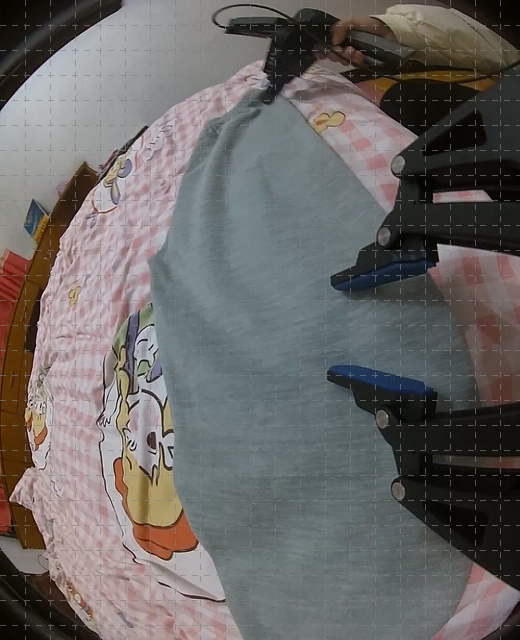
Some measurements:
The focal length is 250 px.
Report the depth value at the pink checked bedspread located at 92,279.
roughly 38.6 cm
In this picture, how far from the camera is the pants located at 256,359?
roughly 14.0 cm
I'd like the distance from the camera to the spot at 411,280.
roughly 11.0 cm
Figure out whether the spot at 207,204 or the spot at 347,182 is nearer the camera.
the spot at 347,182
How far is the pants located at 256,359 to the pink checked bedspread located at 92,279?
roughly 44.7 cm
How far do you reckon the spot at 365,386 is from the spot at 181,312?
roughly 14.7 cm
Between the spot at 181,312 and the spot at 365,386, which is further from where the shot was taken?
the spot at 181,312
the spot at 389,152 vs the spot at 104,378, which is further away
the spot at 104,378
